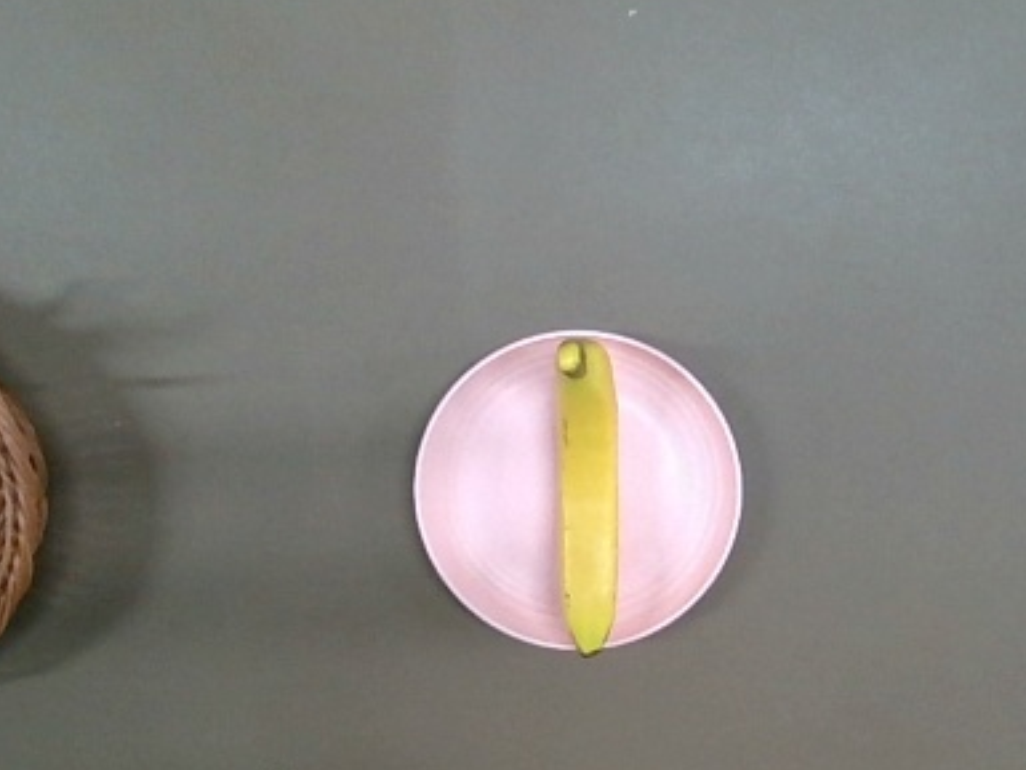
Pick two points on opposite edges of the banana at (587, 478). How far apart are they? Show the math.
Actual span ≈ 19.3 cm
Edges: (587, 339), (587, 656)
Span in the image = 656 − 339 = 317 px
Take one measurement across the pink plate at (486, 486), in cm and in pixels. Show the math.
Actual span ≈ 19.6 cm
Edges: (414, 490), (739, 490)
Span in the image = 739 − 414 = 325 px
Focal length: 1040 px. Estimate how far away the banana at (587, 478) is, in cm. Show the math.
Distance = focal length × actual span ÷ span in the image = 1040 × 19.3 ÷ 317 = 63.3 cm
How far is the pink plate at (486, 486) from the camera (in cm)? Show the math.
Distance = focal length × actual span ÷ span in the image = 1040 × 19.6 ÷ 325 = 62.7 cm
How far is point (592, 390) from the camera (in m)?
0.601
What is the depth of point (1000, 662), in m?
0.671
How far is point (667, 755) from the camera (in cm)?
67.4
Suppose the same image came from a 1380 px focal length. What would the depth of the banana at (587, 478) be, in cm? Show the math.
Distance = focal length × actual span ÷ span in the image = 1380 × 19.3 ÷ 317 = 84.0 cm
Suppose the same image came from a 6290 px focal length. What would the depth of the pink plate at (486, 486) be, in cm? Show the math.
Distance = focal length × actual span ÷ span in the image = 6290 × 19.6 ÷ 325 = 379.3 cm
